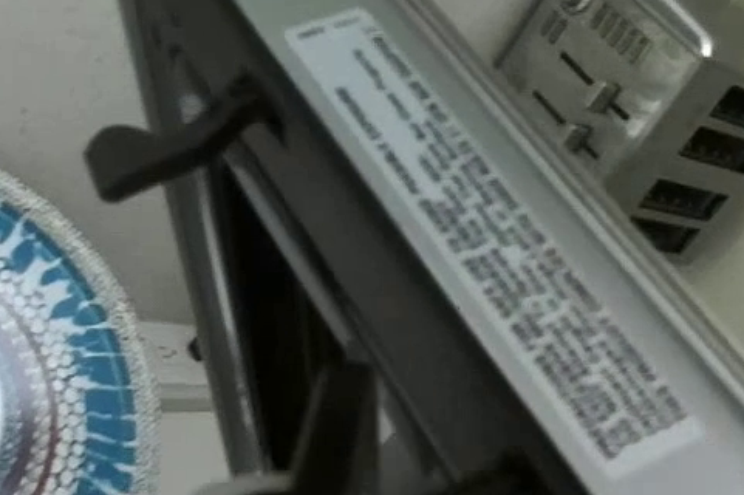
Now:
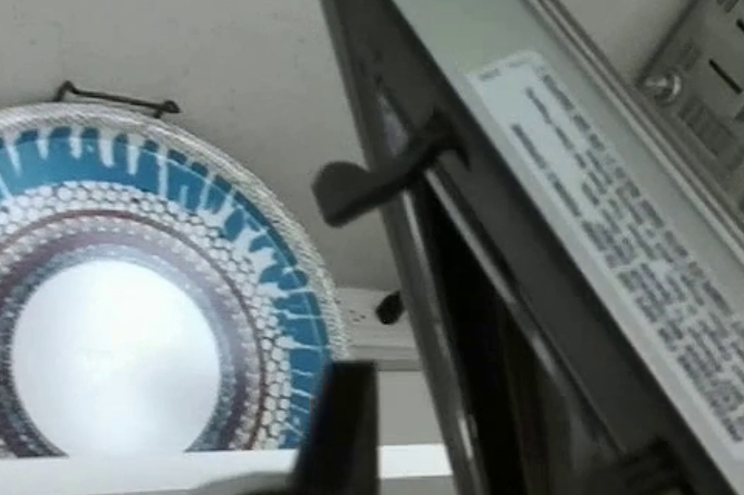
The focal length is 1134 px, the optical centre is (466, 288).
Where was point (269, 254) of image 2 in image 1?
[64, 287]
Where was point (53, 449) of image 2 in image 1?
out of view
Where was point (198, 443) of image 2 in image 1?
out of view
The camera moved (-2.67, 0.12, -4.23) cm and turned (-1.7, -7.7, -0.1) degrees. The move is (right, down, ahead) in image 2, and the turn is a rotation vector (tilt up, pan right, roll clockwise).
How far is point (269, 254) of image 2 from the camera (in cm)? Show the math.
Match in image 1: (64, 287)
Lens distortion: small
With the camera's turn undone = (64, 287) rotated by (1.7, 7.7, 0.1) degrees = (229, 253)
Parallax in x = 229 - 269 = -40 px
Pixels from centre = 229 - 466 = -237 px
Depth = (focal length × move right - pixels from centre × move ahead) / parallax = (1134 × (-2.67) - (-237) × (-4.23)) / (-40) = (-3027.78 - 1002.51) / (-40) = -4030.29 / (-40) = 100.8 cm
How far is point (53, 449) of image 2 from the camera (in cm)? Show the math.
Match in image 1: out of view, so can't triangulate
Estimated depth ≈ 82.9 cm
